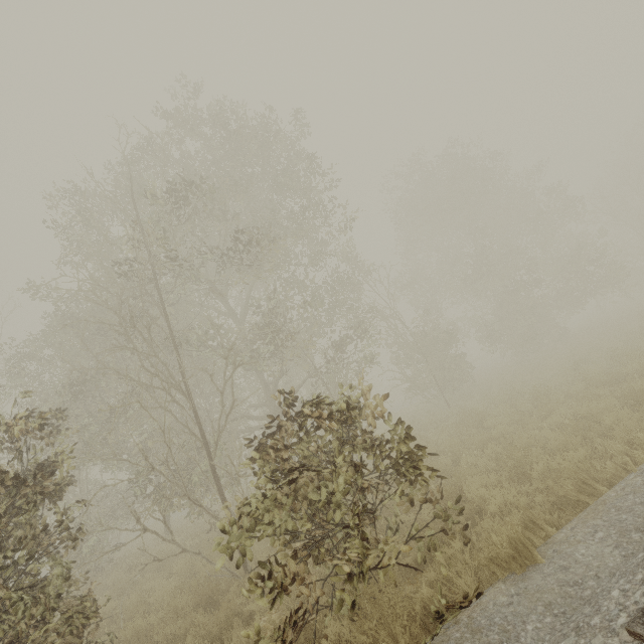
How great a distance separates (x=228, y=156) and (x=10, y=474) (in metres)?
13.6

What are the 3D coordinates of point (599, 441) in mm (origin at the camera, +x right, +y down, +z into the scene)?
(5428, 2335, 6305)

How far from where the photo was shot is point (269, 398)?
51.5 ft

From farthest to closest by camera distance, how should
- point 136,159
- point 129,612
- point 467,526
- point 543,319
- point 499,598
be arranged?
1. point 543,319
2. point 136,159
3. point 129,612
4. point 467,526
5. point 499,598

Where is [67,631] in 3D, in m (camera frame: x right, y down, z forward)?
(-3.36, 4.09, 4.25)

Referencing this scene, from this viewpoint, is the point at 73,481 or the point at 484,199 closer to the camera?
the point at 73,481

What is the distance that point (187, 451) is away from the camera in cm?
1307

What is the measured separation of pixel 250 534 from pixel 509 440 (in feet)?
23.6

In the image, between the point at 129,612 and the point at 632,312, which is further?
the point at 632,312

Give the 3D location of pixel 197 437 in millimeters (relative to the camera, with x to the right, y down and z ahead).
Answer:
(-3160, 2930, 8188)

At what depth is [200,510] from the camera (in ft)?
37.8

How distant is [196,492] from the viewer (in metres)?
11.9

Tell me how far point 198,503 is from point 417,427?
12365 mm

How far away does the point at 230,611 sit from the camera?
5.71 metres

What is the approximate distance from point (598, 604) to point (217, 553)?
9.99 meters

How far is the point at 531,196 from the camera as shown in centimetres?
2591

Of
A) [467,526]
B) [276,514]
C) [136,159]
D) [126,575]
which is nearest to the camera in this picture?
[276,514]

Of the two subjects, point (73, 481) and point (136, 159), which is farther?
point (136, 159)

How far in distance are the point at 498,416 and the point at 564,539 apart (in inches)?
324

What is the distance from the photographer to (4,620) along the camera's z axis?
14.1 feet

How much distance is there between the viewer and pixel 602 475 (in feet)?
17.0

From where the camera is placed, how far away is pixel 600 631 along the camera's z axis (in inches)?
96.2

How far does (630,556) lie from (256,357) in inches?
430
